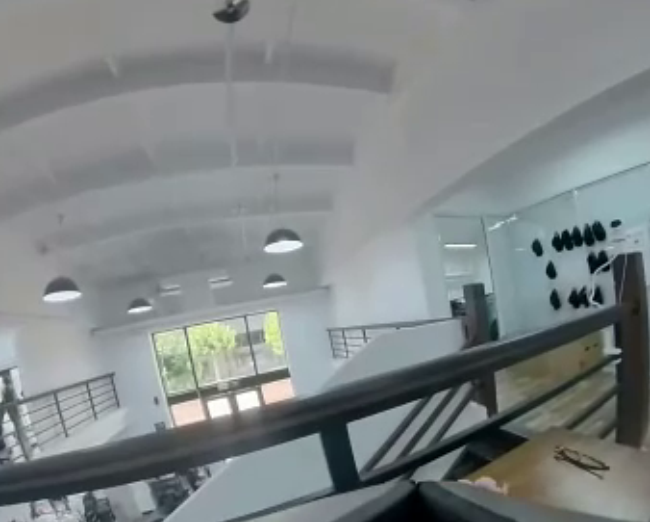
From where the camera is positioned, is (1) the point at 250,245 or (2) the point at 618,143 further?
(1) the point at 250,245

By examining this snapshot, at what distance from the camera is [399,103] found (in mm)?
3166

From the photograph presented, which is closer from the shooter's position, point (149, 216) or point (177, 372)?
point (149, 216)

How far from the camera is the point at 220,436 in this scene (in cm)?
48.7

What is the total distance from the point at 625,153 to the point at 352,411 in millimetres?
3248

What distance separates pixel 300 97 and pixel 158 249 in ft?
13.292

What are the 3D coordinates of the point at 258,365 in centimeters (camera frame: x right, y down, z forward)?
(-144.7, 208.0, 590.5)

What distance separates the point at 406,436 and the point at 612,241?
122.39 inches

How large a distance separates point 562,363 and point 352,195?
151.05 inches

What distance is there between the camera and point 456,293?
3.744m

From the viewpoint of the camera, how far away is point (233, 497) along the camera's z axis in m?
1.610

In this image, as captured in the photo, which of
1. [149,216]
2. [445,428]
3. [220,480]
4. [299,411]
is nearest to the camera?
[299,411]

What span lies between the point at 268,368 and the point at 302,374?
2.418 feet

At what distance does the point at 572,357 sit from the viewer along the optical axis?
7.680 ft

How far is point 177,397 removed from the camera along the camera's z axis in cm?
577.8

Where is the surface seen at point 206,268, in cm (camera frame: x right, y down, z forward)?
(-237.5, 9.2, 602.9)

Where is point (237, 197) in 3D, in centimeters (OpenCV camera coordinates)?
(-150.1, -110.2, 525.5)

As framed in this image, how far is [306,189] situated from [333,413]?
5.214 meters

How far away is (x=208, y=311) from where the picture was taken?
5905 millimetres

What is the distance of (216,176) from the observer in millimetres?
4539

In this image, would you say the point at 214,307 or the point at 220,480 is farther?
the point at 214,307

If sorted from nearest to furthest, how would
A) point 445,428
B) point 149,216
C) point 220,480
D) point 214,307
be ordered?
point 220,480 < point 445,428 < point 149,216 < point 214,307

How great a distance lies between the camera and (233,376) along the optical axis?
579.9cm
